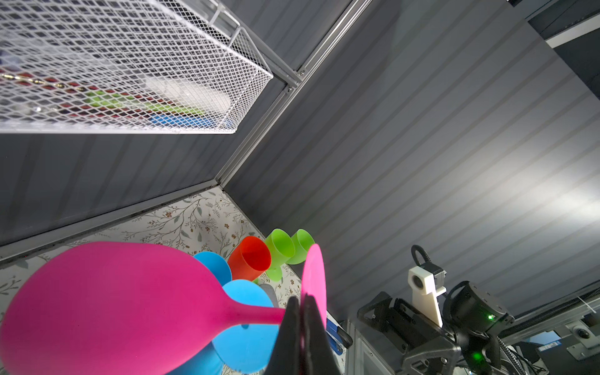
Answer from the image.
camera-to-point column 257, row 22 distance (centimetres): 39.0
nearer item, point column 493, row 281 vs point column 123, row 82: point column 123, row 82
depth reading for point column 135, row 73 (centimetres): 21.3
real distance point column 122, row 203 to point column 135, row 73 (centimetres): 41.3
depth order point column 122, row 203 vs point column 136, row 131 - farther: point column 122, row 203
point column 246, row 302 depth value (centimetres): 21.0
measured distance point column 123, row 82 to point column 493, row 281 (centimetres): 97.3
